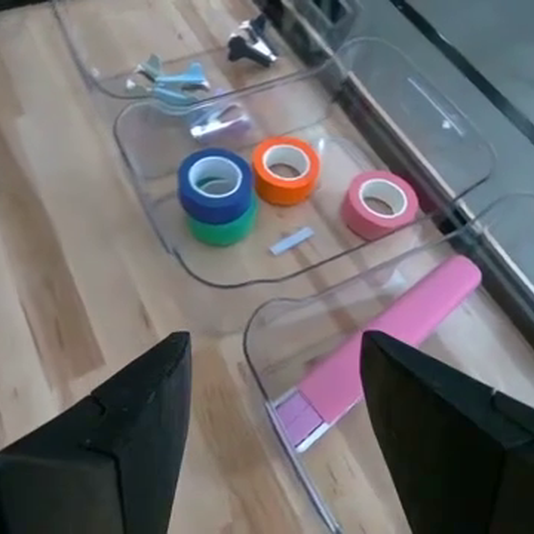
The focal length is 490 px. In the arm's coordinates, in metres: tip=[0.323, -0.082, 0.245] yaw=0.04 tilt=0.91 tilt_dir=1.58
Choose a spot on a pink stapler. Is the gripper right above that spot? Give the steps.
Pink stapler: at (423, 307)
Where the gripper would land: (237, 493)
Offset right in the image ~ 0.121 m
Offset up in the image ~ 0.104 m
Image right, in the arm's axes = (cos(yaw), sin(yaw)) = (cos(0.04), sin(0.04)) = (0.999, 0.040)
Image up, in the arm's axes = (-sin(yaw), cos(yaw)) = (-0.040, 0.999)
Move = offset right * image right + offset up * image up = 0.121 * (0.999, 0.040) + 0.104 * (-0.040, 0.999) = (0.117, 0.109) m
New position = tip + move = (0.323, -0.082) + (0.117, 0.109) = (0.440, 0.027) m
Length of the move = sqrt(0.117**2 + 0.109**2) = 0.160 m
Lined up (within 0.02 m)? 0.160 >= 0.02, so no
